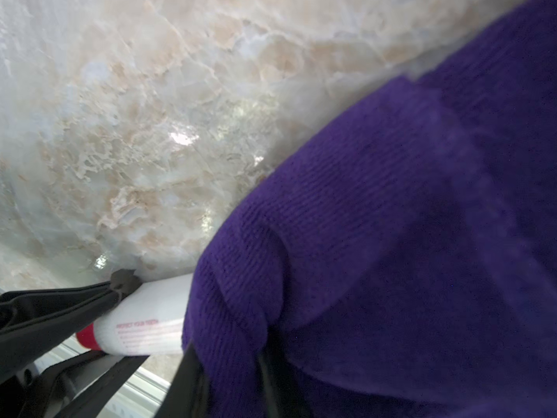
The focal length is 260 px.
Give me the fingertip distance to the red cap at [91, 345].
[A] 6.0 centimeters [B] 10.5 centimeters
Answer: [B]
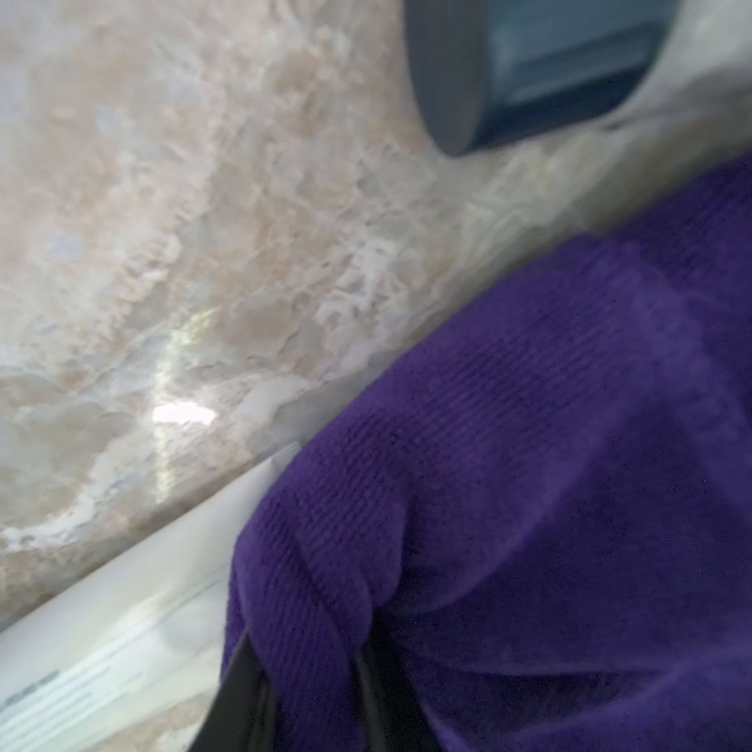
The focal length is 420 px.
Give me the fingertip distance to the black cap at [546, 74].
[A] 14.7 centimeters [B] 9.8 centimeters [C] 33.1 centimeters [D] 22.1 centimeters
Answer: [B]
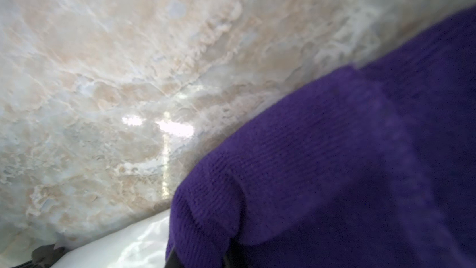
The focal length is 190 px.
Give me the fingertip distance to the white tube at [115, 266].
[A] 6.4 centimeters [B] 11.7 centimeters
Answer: [A]
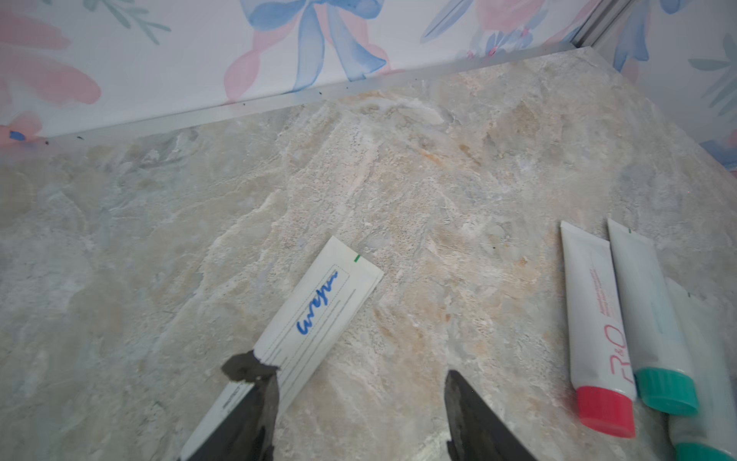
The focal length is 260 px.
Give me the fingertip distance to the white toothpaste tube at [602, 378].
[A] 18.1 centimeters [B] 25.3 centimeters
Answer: [A]
